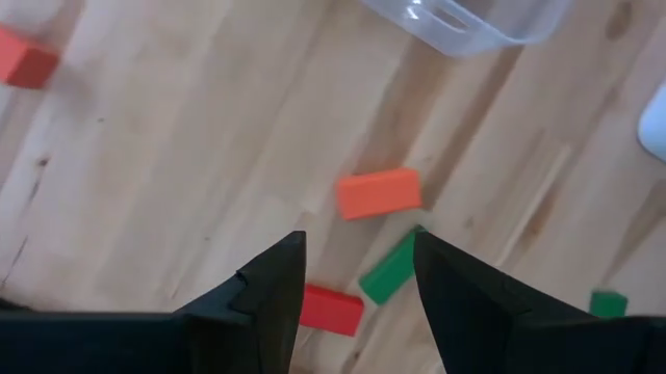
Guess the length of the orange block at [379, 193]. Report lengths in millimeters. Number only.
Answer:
67
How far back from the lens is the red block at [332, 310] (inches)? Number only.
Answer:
11.4
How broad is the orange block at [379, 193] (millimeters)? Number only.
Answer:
33
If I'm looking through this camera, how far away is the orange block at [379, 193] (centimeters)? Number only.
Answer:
26.2
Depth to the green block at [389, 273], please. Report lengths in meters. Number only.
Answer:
0.288
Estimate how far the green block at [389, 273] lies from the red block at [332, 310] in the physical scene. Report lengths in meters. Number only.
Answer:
0.058
